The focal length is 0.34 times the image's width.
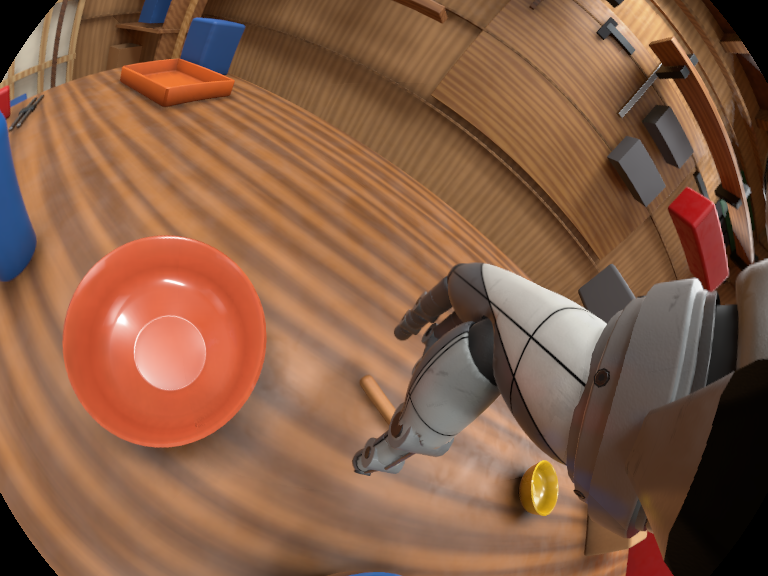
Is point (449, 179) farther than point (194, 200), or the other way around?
point (449, 179)

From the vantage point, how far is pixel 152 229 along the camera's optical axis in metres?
0.194

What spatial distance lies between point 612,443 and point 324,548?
21.3 centimetres

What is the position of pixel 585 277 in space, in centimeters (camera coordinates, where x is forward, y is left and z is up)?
(132.0, -127.7, 6.7)

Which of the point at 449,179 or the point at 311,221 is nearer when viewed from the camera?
the point at 311,221

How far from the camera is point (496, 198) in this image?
125.9cm

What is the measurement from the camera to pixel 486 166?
1175mm

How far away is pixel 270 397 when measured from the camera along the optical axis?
0.184m

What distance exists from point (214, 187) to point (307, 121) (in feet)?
1.301

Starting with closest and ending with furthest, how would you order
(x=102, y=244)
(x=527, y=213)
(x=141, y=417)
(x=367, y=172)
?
(x=141, y=417)
(x=102, y=244)
(x=367, y=172)
(x=527, y=213)

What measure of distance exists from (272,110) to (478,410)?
69.9 cm

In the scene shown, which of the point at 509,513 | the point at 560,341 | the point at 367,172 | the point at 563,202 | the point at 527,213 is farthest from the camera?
the point at 527,213

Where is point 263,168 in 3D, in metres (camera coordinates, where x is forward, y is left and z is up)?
(0.346, 0.186, 0.184)

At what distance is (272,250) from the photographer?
271mm

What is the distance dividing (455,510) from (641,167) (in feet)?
4.849

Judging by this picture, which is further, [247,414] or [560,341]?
[247,414]

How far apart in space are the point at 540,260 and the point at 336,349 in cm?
151.5

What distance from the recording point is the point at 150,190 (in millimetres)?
212

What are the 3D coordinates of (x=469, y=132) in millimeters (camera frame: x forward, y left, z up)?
(1064, -412, 749)

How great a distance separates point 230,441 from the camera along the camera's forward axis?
145mm

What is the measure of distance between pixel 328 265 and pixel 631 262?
6.028 feet

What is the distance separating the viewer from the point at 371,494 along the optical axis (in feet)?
0.565

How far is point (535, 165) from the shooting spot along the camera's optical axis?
105.2 cm
